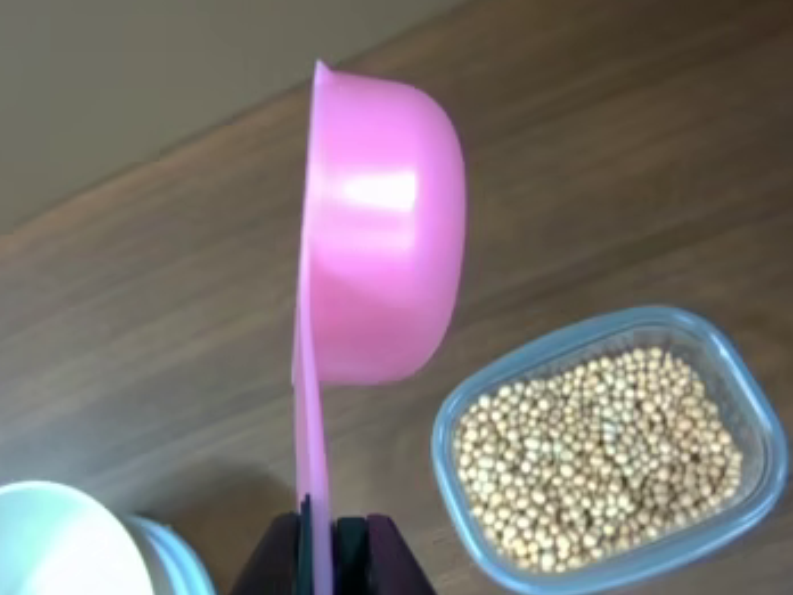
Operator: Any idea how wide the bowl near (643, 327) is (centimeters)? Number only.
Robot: 16.0
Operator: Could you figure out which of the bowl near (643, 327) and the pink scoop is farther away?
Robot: bowl
